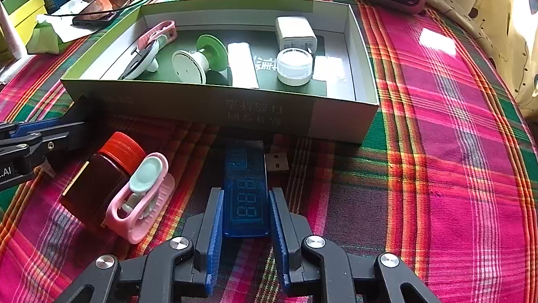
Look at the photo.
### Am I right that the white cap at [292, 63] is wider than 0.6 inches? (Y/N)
Y

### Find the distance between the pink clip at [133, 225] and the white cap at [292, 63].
about 5.9 inches

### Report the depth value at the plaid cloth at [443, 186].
about 4.7 inches

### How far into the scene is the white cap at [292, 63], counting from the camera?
about 6.9 inches

